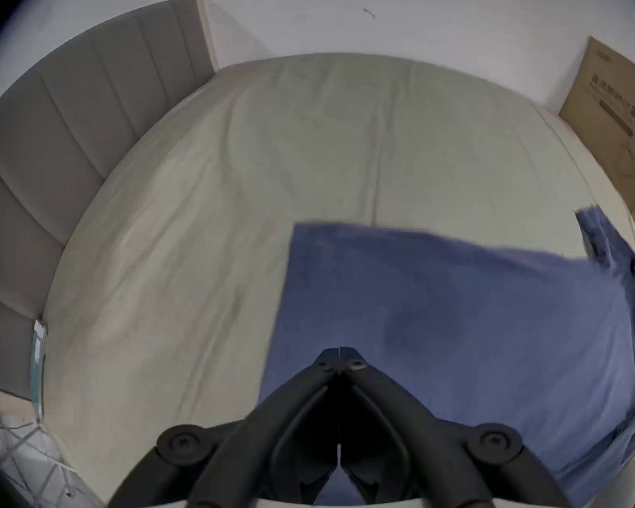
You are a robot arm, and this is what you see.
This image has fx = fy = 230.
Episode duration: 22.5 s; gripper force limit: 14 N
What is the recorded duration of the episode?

The recorded duration of the episode is 22.5 seconds.

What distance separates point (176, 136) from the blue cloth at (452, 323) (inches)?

Straight line: 20.3 inches.

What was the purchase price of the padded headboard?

The purchase price of the headboard cannot be determined from the photo.

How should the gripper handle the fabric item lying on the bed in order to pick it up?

Pinch a raised fold and lift gently.

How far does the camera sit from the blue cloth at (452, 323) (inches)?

Roughly 6.0 inches.

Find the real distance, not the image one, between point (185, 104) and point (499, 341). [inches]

Around 29.6 inches.

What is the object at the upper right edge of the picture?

It is a brown cardboard box with dark printing on it.

